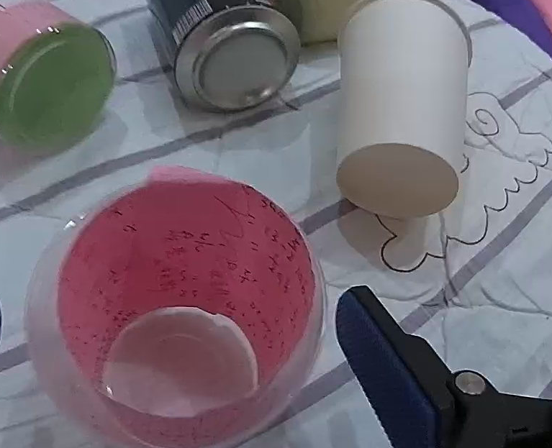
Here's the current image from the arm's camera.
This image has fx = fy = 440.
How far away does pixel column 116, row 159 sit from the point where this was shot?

0.199 meters

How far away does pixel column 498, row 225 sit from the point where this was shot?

0.205 meters

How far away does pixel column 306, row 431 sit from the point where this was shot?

0.144 meters

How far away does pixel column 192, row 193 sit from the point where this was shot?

0.115 meters

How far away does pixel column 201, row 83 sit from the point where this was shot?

0.203 meters

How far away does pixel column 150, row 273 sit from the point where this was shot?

0.131 meters

